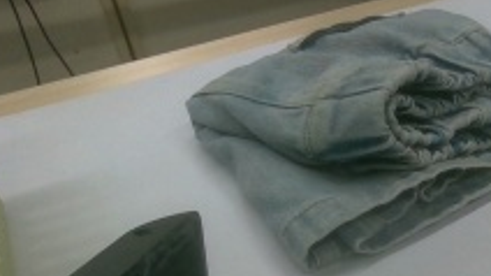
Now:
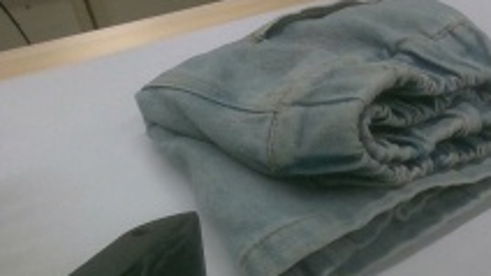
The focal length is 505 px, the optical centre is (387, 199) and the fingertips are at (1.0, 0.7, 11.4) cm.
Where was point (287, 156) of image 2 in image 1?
[322, 142]
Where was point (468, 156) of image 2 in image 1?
[486, 144]
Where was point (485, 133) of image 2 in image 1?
out of view
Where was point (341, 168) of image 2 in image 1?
[370, 150]
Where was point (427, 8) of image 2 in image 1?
[445, 19]
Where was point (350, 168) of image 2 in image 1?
[378, 149]
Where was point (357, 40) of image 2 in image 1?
[382, 48]
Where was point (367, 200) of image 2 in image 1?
[393, 179]
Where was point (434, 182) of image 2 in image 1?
[454, 164]
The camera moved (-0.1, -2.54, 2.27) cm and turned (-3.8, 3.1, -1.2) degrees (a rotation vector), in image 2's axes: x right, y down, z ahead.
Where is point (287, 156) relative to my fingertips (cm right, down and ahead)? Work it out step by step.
In image 1: (322, 142)
Lens distortion: small
With the camera's turn undone = (322, 142) rotated by (3.8, -3.1, 1.2) degrees = (295, 105)
Disparity in y = 105 - 156 = -51 px
Pixels from centre = 105 - 199 = -94 px
Depth = (focal length * move down - pixels from centre * move ahead) / disparity = (505 * (-2.54) - (-94) * 2.27) / (-51) = (-1282.7 - (-213.38)) / (-51) = -1069.32 / (-51) = 21.0 cm
Right of the camera = (x - centre x) * depth / focal length = (287 - 387) * 21.0 / 505 = -4.2 cm
Down from the camera = (y - centre y) * depth / focal length = (156 - 199) * 21.0 / 505 = -1.8 cm
From the fingertips = (right, down, depth) - fingertips = (-4.2, -1.8, 21.0) - (1.0, 0.7, 11.4) = (-5.2, -2.5, 9.6) cm
Between the fingers? no
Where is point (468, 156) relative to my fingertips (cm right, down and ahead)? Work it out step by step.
In image 1: (486, 144)
Lens distortion: small
With the camera's turn undone = (486, 144) rotated by (3.8, -3.1, 1.2) degrees = (460, 112)
Disparity in y = 112 - 156 = -44 px
Pixels from centre = 112 - 199 = -87 px
Depth = (focal length * move down - pixels from centre * move ahead) / disparity = (505 * (-2.54) - (-87) * 2.27) / (-44) = (-1282.7 - (-197.49)) / (-44) = -1085.21 / (-44) = 24.7 cm
Right of the camera = (x - centre x) * depth / focal length = (468 - 387) * 24.7 / 505 = 4.0 cm
Down from the camera = (y - centre y) * depth / focal length = (156 - 199) * 24.7 / 505 = -2.1 cm
From the fingertips = (right, down, depth) - fingertips = (4.0, -2.1, 24.7) - (1.0, 0.7, 11.4) = (3.0, -2.8, 13.3) cm
Between the fingers? no
